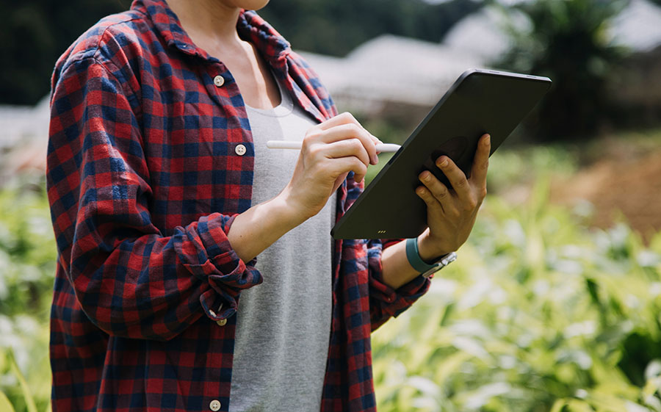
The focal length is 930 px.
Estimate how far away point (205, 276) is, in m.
1.032
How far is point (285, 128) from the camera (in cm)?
117.8
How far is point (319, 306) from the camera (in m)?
1.202
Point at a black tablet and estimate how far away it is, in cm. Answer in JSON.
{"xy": [436, 140], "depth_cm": 106.9}
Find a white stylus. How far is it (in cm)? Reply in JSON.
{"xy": [297, 146], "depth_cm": 105.9}
